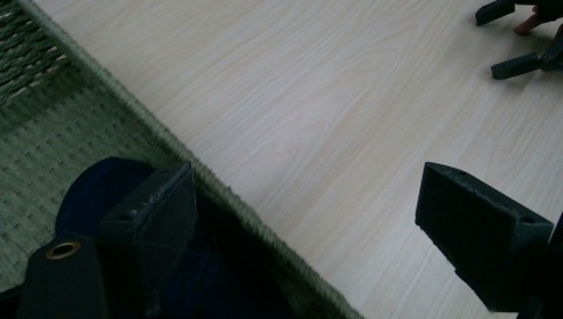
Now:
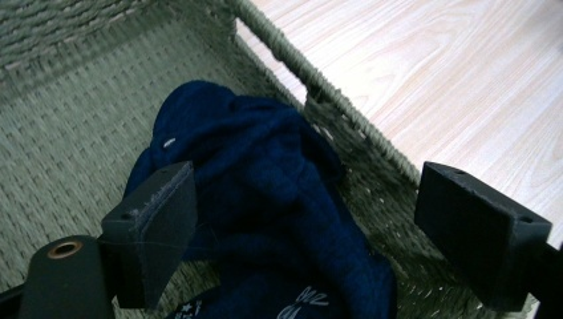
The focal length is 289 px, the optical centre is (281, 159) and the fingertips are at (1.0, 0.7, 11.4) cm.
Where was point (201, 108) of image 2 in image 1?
[115, 189]
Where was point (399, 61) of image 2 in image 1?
[327, 106]
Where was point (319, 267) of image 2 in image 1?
out of view
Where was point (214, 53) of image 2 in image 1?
[132, 121]
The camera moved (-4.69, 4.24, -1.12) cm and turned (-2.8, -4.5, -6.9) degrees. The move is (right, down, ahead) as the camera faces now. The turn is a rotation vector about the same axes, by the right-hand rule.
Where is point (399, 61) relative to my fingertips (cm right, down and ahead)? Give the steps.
In image 1: (327, 106)
Lens distortion: small
Corrected for the turn = (327, 106) rotated by (2.8, 4.5, 6.9) degrees = (358, 98)
Disparity in x = 358 - 399 = -41 px
Pixels from centre = 358 - 281 = 77 px
Depth = (focal length · move right - pixels from centre · move ahead) / disparity = (289 · (-4.69) - 77 · (-1.12)) / (-41) = (-1355.41 - (-86.24)) / (-41) = -1269.17 / (-41) = 31.0 cm
Right of the camera = (x - centre x) · depth / focal length = (399 - 281) · 31.0 / 289 = 12.7 cm
Down from the camera = (y - centre y) · depth / focal length = (61 - 159) · 31.0 / 289 = -10.5 cm
Offset = (right, down, depth) - fingertips = (12.7, -10.5, 31.0) - (1.0, 0.7, 11.4) = (11.7, -11.2, 19.6) cm
Would closing now pinch that exact spot? no
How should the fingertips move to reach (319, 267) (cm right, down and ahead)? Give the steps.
In image 1: out of view, so can't triangulate
Estimated depth ≈ 15.8 cm
Right of the camera = (x - centre x) · depth / focal length = (319 - 281) · 15.8 / 289 = 2.1 cm
Down from the camera = (y - centre y) · depth / focal length = (267 - 159) · 15.8 / 289 = 5.9 cm
Offset = (right, down, depth) - fingertips = (2.1, 5.9, 15.8) - (1.0, 0.7, 11.4) = (1.1, 5.2, 4.4) cm
Would closing now pinch that exact spot? no
